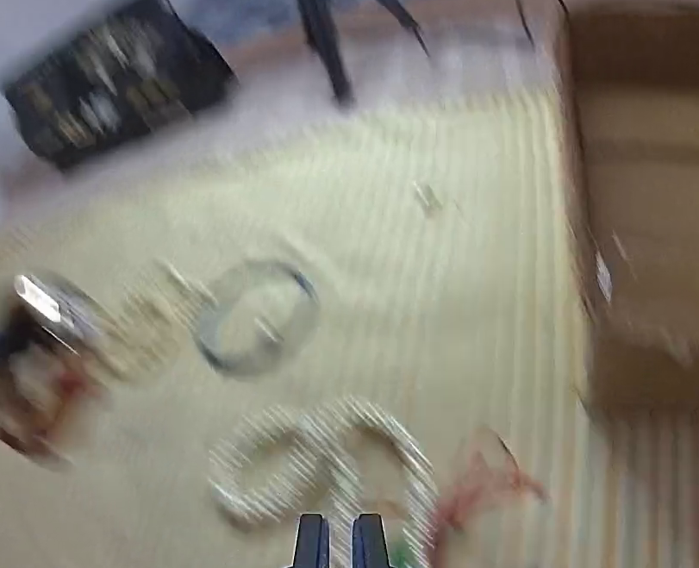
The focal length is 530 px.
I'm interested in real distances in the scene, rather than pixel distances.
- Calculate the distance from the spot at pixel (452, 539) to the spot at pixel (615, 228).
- ~0.173 m
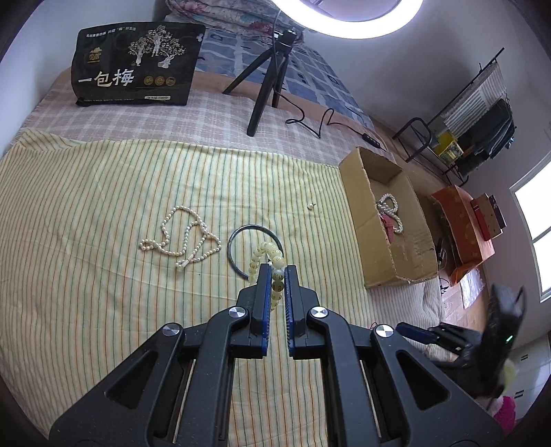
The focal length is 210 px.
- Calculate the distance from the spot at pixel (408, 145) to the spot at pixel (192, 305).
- ~2.435 m
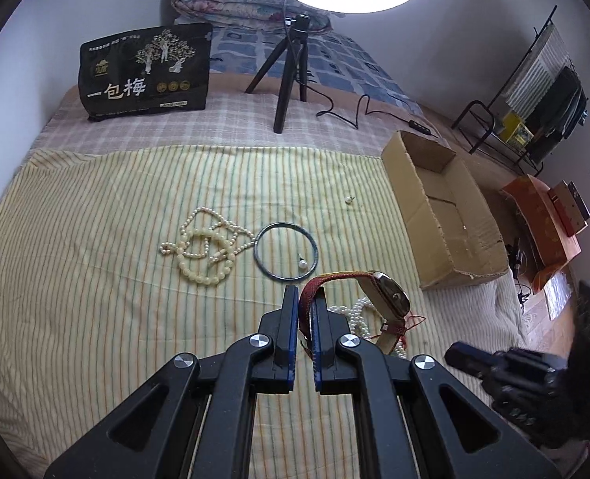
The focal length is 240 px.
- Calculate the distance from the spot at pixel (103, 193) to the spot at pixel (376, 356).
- ~0.318 m
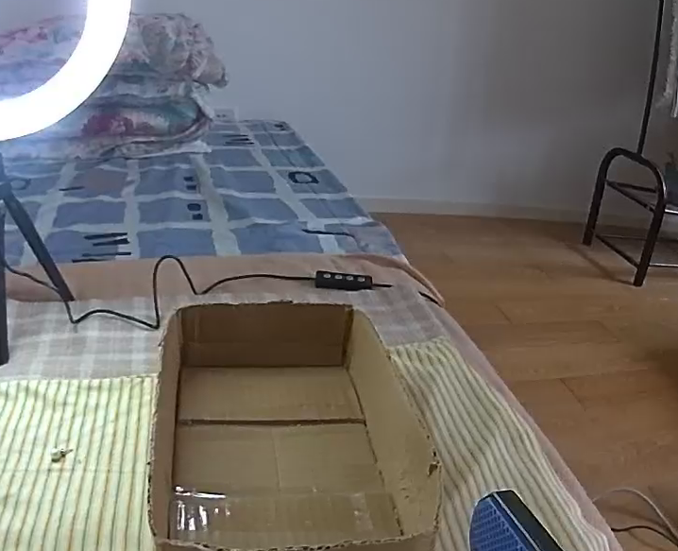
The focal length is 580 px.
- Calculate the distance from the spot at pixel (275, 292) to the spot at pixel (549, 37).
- ~1.695 m
